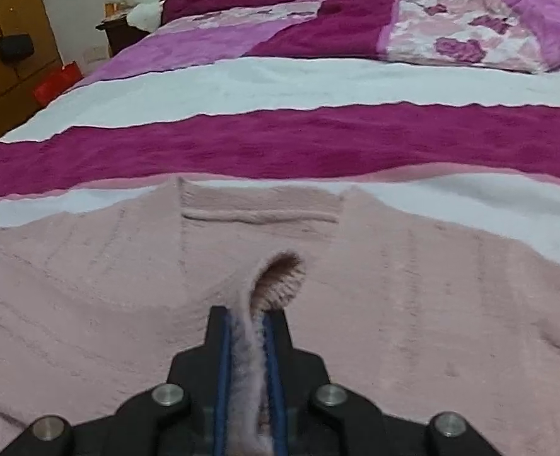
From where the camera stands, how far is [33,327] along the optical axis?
0.229 meters

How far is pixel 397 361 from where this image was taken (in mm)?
195

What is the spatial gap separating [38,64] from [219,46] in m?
1.680

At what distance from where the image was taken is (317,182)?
322 millimetres

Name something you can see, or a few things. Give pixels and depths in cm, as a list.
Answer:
- pink knitted sweater (415, 313): 21.6 cm
- large bed (321, 86): 51.4 cm

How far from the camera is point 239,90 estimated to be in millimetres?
555

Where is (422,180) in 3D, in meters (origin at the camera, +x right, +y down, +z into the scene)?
(0.118, -0.038, 0.302)

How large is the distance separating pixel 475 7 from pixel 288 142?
67.7cm

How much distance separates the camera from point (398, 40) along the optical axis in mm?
586

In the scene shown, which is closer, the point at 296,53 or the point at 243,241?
the point at 243,241

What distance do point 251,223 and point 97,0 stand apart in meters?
2.171

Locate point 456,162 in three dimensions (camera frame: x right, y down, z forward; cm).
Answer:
(16.1, -5.8, 32.1)

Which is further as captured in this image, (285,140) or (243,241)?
(285,140)

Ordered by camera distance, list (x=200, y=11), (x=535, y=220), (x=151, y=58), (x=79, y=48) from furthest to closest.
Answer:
(x=79, y=48) > (x=200, y=11) > (x=151, y=58) > (x=535, y=220)

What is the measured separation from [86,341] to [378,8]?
844 mm

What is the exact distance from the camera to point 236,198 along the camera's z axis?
0.313 meters

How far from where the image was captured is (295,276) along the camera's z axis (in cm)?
14.9

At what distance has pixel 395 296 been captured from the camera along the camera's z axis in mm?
227
